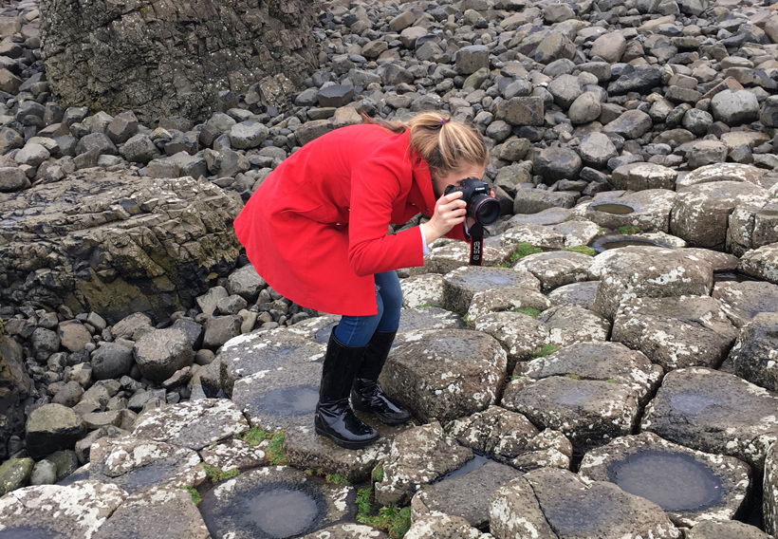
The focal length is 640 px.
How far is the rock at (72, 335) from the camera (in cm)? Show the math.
Opposite edges: (59, 335), (91, 335)
Physical size ≈ 29.2 cm
Apparent size = 91 - 59 = 32 px
Distance = focal length · physical size / apparent size = 640 · 29.2 / 32 = 584.0 cm
